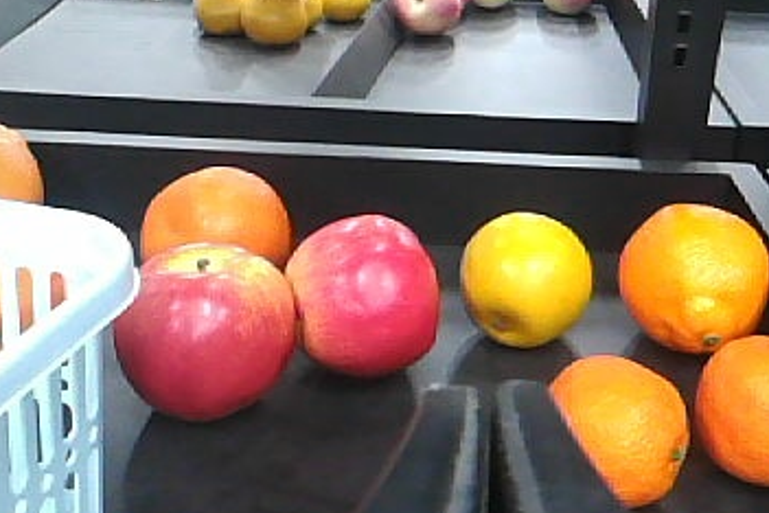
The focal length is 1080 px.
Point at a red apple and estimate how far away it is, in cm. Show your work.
Position in the image: (360, 275)
Endpoints: (347, 217), (384, 373)
Size in the image = √((384 - 347)² + (373 - 217)²) = 160 px
True size ≈ 9.0 cm
Depth = focal length · true size / size in the image = 1080 · 9.0 / 160 = 60.8 cm
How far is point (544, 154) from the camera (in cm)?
89.9
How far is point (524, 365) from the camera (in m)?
0.652
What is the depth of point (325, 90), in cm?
102.9
